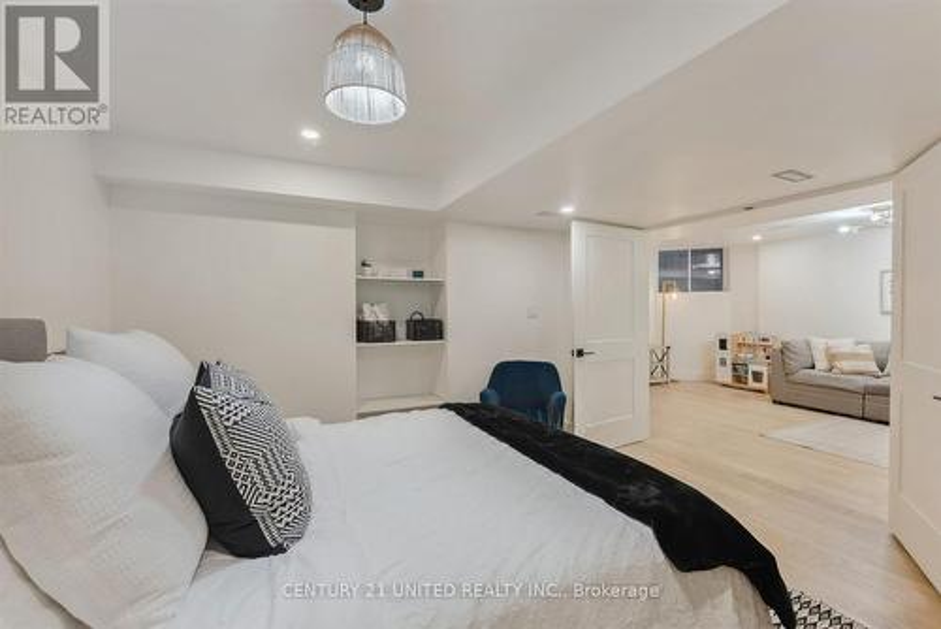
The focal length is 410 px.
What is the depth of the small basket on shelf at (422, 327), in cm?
369.9
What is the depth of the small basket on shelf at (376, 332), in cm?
347.7
